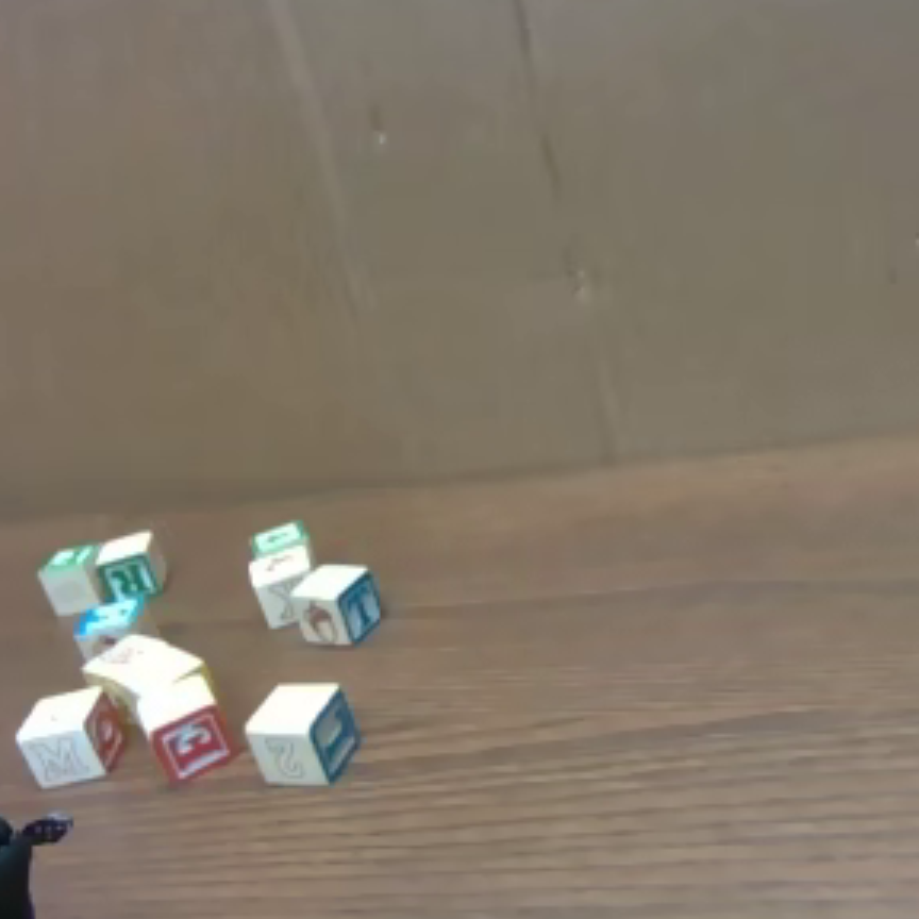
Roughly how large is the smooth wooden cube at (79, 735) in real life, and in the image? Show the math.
Actual size ~ 4.1 cm
Edges: (22, 748), (118, 727)
Size in the image = sqrt((118 - 22)**2 + (748 - 727)**2) = 98 px
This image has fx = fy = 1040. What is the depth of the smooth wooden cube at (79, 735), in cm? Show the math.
Distance = focal length * actual size / size in the image = 1040 * 4.1 / 98 = 43.5 cm
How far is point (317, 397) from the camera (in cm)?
69.7
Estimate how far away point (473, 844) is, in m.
0.374
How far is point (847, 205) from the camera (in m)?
0.558
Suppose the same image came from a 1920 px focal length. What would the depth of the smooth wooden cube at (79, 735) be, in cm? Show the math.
Distance = focal length * actual size / size in the image = 1920 * 4.1 / 98 = 80.3 cm
